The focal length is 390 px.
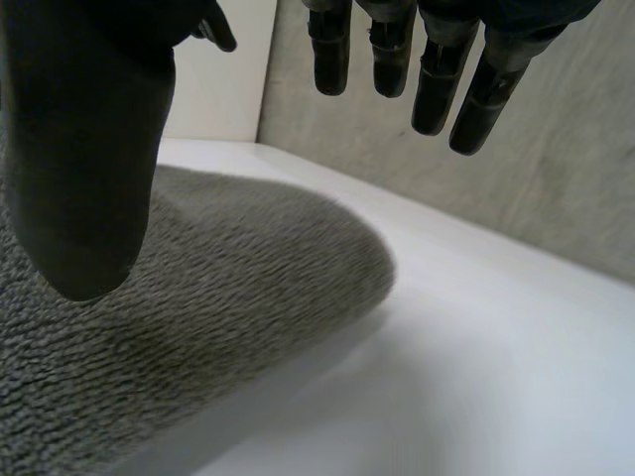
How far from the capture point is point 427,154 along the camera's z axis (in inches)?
25.07

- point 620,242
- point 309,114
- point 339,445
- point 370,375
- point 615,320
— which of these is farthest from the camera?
point 309,114

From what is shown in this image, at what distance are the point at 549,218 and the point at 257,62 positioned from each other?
63.0 centimetres

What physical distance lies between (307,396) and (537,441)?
13.3cm

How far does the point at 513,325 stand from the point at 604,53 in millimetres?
372

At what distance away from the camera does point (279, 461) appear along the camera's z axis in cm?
17.7

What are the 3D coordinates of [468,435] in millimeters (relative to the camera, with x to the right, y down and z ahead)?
(85, 110, 212)

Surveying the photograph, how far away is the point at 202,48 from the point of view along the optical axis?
723mm

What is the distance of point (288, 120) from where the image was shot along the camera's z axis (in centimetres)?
84.3

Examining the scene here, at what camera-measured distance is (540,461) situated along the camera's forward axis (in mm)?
206

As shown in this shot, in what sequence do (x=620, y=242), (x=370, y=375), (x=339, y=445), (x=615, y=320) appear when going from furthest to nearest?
(x=620, y=242), (x=615, y=320), (x=370, y=375), (x=339, y=445)

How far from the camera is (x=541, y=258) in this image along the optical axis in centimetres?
51.1

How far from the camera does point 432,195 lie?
0.638 metres

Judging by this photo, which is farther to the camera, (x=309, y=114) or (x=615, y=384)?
(x=309, y=114)

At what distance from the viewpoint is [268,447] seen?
0.182 metres

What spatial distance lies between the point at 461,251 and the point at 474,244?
46 mm

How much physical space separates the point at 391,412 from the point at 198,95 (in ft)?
2.308

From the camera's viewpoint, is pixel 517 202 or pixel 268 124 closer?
pixel 517 202

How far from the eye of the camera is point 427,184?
64.3cm

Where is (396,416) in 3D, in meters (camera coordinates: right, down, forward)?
(0.045, 0.100, 0.215)

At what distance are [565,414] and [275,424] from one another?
18.6 centimetres

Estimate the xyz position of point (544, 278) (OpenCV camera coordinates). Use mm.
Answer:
(267, 51, 451)

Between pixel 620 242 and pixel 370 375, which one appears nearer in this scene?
pixel 370 375
